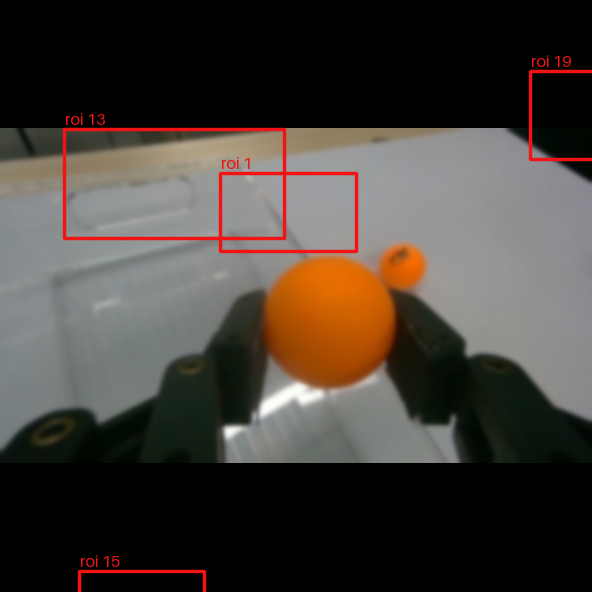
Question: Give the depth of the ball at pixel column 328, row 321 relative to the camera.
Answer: Approx. 70 mm

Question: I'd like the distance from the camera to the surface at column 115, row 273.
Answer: Approx. 250 mm

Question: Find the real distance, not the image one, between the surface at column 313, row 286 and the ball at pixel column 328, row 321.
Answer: Approx. 9 mm

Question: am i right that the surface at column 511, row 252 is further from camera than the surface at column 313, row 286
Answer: Yep

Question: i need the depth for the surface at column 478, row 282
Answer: Approx. 310 mm

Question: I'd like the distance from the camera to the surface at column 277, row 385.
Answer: Approx. 216 mm

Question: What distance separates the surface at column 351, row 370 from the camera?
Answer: Approx. 73 mm

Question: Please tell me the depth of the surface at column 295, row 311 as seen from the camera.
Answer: Approx. 73 mm

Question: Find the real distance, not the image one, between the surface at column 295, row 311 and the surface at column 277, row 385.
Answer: Approx. 156 mm

